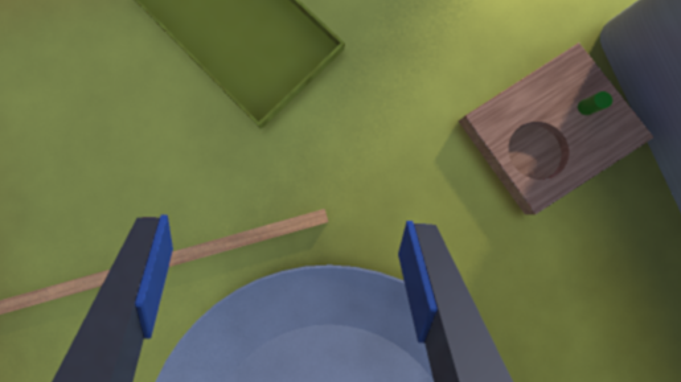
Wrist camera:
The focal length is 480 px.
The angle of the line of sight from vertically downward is 4°.
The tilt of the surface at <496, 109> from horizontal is 0°.
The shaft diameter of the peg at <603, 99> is 1.0 cm.
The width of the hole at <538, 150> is 3.5 cm.
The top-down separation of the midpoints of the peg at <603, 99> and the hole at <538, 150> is 3.9 cm.
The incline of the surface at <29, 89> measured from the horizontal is 0°.
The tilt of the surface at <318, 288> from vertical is 68°.
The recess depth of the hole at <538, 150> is 1.0 cm.
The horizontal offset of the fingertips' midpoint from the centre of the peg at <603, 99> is 17.9 cm.
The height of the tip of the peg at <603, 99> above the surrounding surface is 1.8 cm.
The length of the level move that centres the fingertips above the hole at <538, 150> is 14.3 cm.
